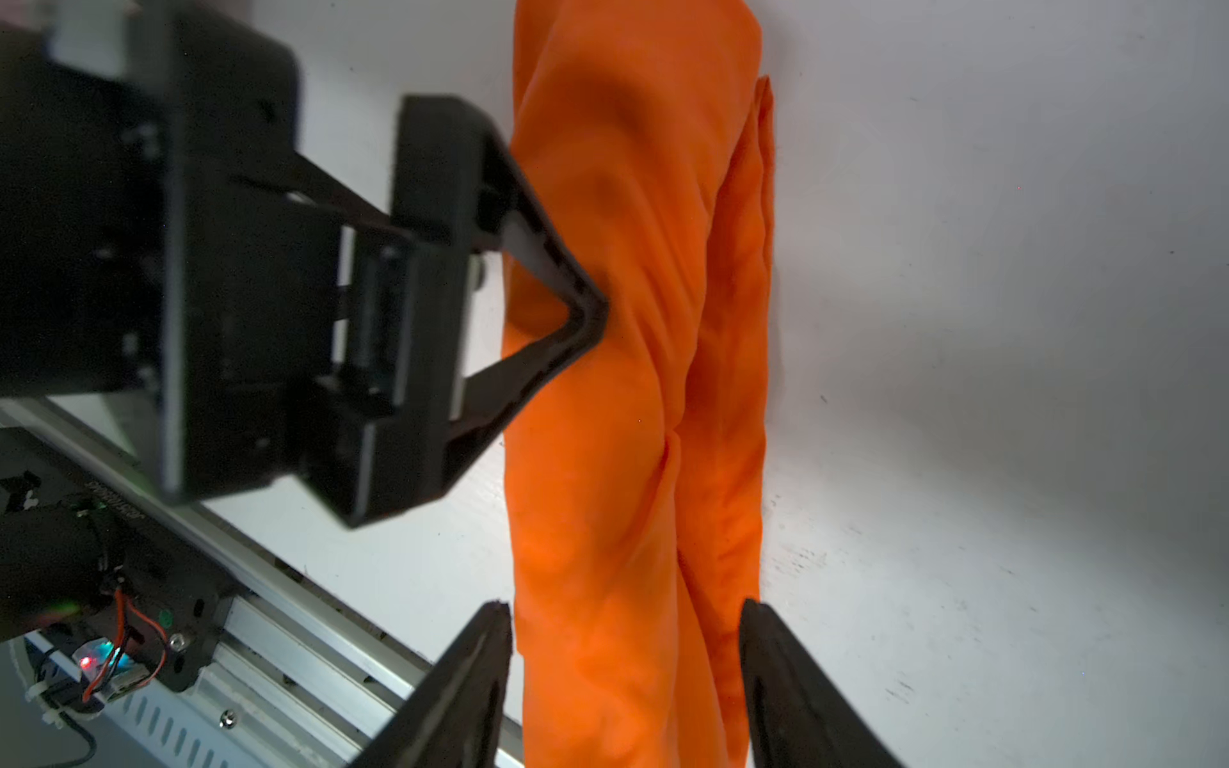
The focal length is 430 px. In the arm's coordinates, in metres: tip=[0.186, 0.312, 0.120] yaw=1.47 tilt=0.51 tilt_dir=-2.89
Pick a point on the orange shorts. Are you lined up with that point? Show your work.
Orange shorts: pixel (619, 465)
Where the gripper would land: (640, 560)
Offset right in the image ≈ -0.006 m
Offset up in the image ≈ 0.028 m
Image right, in the arm's axes = (cos(yaw), sin(yaw)) = (cos(1.47), sin(1.47)) = (0.101, 0.995)
Image up, in the arm's axes = (-sin(yaw), cos(yaw)) = (-0.995, 0.101)
Move = offset right × image right + offset up × image up = -0.006 × (0.101, 0.995) + 0.028 × (-0.995, 0.101) = (-0.028, -0.003) m
Target = tip + move = (0.186, 0.312) + (-0.028, -0.003) = (0.158, 0.309) m
Length of the move = √((-0.028)² + (-0.003)²) = 0.028 m
Lined up (within 0.02 m)? 0.028 ≥ 0.02, so no
